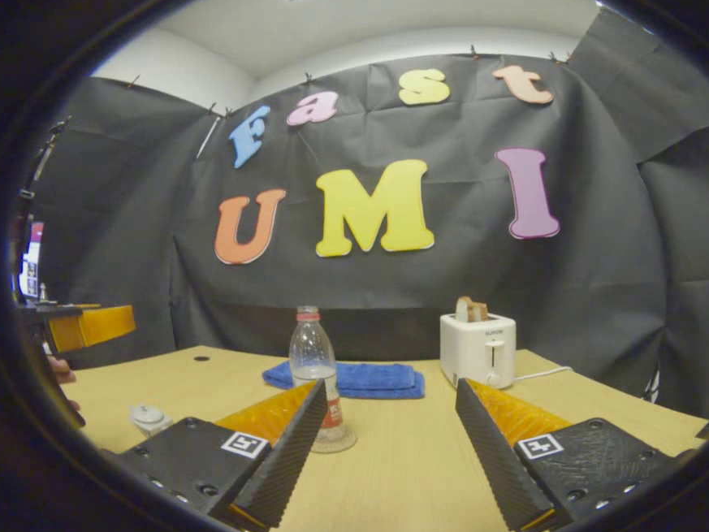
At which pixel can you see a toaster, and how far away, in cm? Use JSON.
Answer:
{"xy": [477, 347], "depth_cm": 42.8}

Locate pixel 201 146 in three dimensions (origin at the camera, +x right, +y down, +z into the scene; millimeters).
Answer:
(-976, -812, 1227)

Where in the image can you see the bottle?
(313, 375)

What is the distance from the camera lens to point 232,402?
1.390ft

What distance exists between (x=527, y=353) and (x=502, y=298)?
8.44 inches

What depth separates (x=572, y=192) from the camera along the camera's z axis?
540mm

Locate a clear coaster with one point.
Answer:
[339,443]

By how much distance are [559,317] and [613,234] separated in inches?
13.61

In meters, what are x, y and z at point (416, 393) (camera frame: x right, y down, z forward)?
(0.117, 0.299, 0.465)

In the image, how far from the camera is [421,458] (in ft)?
0.818

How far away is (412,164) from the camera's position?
75.5cm

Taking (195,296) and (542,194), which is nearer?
(542,194)

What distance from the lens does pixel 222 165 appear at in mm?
1109

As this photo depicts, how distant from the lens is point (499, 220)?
0.631 m

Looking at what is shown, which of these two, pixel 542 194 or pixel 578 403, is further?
pixel 542 194

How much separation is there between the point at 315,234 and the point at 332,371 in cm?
58.1

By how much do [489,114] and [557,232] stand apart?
0.540 m

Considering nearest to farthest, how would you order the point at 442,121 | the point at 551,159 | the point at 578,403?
the point at 578,403 < the point at 551,159 < the point at 442,121

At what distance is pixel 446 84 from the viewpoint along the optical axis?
0.775 meters

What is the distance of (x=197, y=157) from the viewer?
1.212 metres
